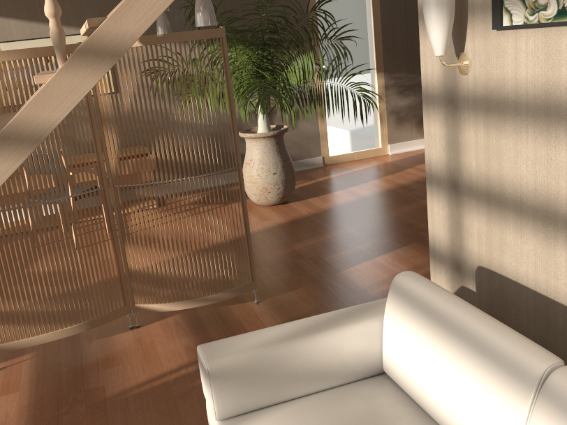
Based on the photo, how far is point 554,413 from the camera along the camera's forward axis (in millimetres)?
1434

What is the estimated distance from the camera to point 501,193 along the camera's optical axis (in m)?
2.19

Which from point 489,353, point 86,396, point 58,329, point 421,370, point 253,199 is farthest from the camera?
point 253,199

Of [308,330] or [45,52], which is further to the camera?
[45,52]

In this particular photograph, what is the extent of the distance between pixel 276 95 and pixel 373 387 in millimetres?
3163

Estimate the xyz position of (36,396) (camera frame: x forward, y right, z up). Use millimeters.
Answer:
(3025, -1208, -899)

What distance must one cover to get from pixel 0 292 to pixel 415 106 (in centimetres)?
572

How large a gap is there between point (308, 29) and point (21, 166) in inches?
181

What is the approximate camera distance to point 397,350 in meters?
2.06

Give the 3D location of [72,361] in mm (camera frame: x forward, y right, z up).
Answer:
(3334, -1139, -802)

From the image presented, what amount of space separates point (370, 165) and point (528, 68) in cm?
530

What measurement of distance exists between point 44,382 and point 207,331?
0.89m

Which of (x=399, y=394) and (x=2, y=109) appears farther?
(x=2, y=109)

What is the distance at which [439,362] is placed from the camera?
6.03ft

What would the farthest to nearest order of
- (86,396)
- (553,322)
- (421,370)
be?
(86,396) > (553,322) > (421,370)

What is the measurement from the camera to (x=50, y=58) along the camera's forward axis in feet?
10.2

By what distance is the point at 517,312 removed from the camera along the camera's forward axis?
7.31ft

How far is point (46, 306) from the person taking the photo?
3.32 metres

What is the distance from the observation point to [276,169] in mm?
5740

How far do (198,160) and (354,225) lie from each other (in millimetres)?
2490

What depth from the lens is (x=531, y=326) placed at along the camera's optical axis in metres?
2.17

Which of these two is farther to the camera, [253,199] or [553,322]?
[253,199]

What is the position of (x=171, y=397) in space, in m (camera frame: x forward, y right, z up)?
(2.89, -0.52, -0.86)
